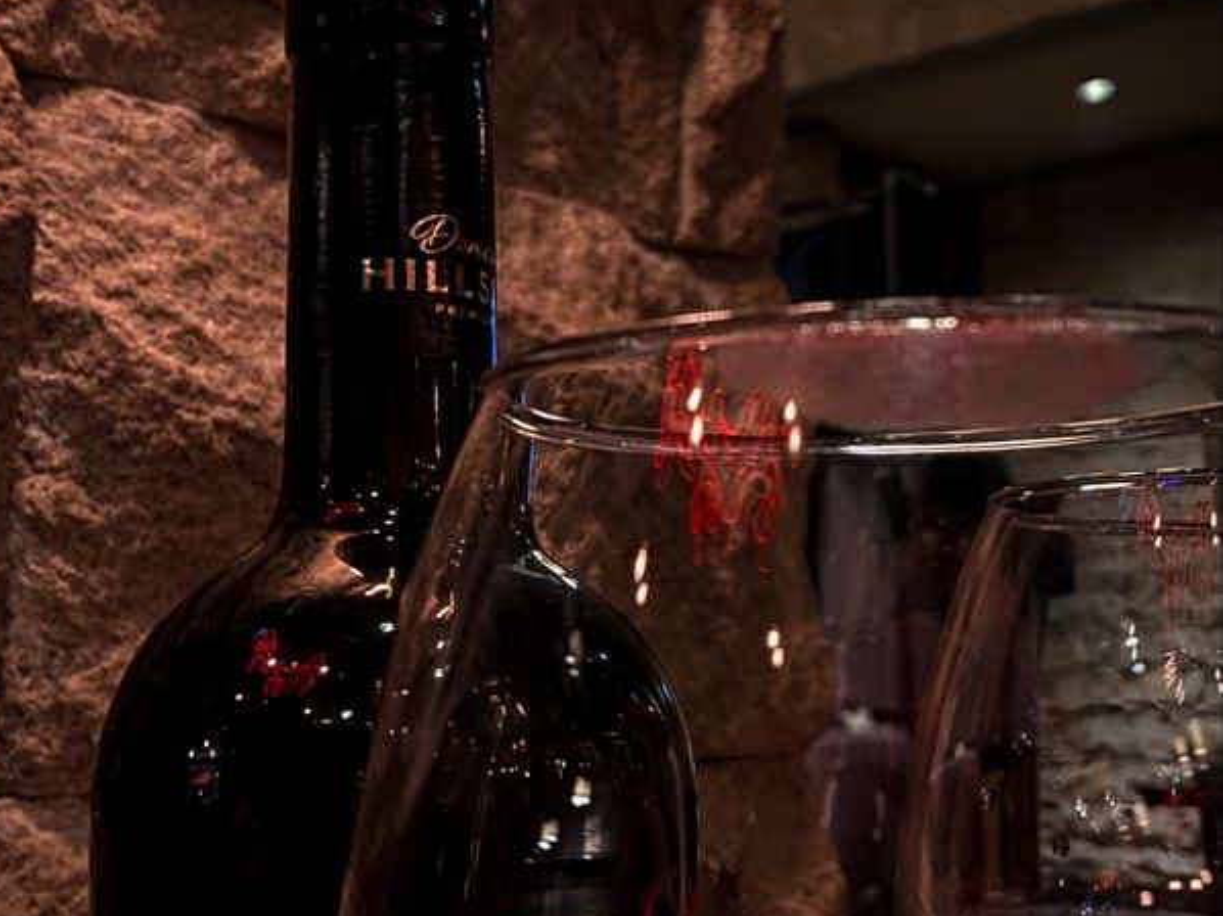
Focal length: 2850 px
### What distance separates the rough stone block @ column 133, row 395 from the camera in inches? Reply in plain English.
About 18.9 inches.

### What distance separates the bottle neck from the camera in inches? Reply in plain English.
About 15.0 inches.

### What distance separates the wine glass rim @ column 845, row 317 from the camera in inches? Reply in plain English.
About 11.0 inches.

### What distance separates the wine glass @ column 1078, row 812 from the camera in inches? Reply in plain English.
About 12.8 inches.

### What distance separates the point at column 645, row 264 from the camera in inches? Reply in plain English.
About 23.2 inches.

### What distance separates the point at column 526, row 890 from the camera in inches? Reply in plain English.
About 12.1 inches.

